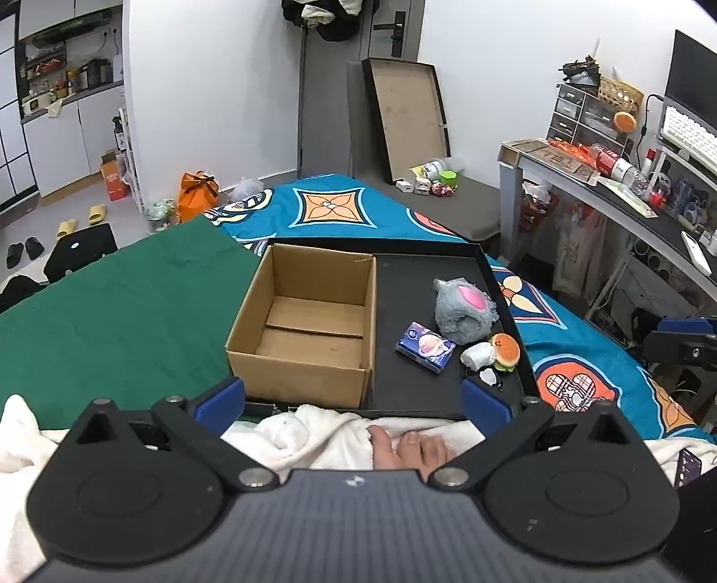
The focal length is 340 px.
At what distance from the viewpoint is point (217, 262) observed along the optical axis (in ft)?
1.984

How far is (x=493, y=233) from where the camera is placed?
0.822m

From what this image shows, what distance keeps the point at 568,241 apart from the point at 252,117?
157.1cm

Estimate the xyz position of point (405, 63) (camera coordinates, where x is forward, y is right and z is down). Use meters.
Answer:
(0.929, 0.178, -0.807)

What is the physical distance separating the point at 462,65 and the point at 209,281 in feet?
3.563

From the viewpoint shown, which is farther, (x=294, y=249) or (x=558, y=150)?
(x=558, y=150)

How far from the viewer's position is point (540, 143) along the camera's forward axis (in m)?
0.658

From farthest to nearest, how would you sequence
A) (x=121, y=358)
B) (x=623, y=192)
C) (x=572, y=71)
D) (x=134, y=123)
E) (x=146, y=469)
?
(x=134, y=123)
(x=572, y=71)
(x=623, y=192)
(x=121, y=358)
(x=146, y=469)

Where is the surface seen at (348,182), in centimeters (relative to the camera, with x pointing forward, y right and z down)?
(87.6, -1.5, -31.8)

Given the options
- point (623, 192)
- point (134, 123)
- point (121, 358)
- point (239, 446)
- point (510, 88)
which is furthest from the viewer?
point (134, 123)

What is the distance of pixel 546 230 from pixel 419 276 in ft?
2.198

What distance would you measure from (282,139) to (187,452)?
1.956m

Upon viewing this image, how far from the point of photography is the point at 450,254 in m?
0.638

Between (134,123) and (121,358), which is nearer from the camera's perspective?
(121,358)

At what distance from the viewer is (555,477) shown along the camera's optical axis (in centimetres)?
5.2

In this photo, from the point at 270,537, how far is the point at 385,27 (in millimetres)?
1514

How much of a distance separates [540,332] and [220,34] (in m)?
1.718

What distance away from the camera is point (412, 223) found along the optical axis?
2.410 ft

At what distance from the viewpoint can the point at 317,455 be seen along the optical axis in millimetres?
293

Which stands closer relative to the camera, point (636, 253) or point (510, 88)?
point (636, 253)

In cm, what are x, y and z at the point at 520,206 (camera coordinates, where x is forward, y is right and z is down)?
(72.5, 40.9, -22.8)

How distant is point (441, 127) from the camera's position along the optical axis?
1.105 m

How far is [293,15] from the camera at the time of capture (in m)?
1.106
